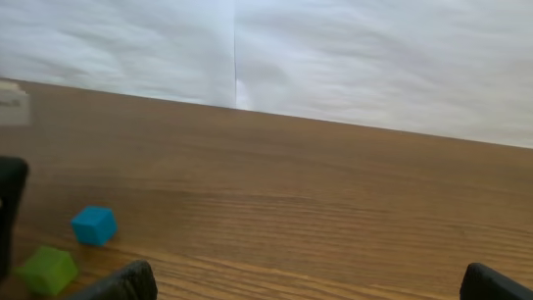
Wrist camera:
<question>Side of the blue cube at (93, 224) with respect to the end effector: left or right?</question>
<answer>Left, as far as I can tell.</answer>
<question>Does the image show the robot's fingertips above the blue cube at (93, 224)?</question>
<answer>No.</answer>
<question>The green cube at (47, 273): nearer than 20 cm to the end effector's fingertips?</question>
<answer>no</answer>
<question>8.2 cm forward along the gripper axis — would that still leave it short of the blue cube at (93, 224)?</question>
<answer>yes</answer>
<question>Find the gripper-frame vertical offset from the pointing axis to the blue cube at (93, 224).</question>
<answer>The gripper's vertical error to the blue cube at (93, 224), expressed in its own frame, is 11.2 cm down.</answer>
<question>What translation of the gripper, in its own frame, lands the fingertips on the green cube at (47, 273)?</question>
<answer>Move 21.1 cm left, 11.4 cm down and 11.3 cm forward.</answer>
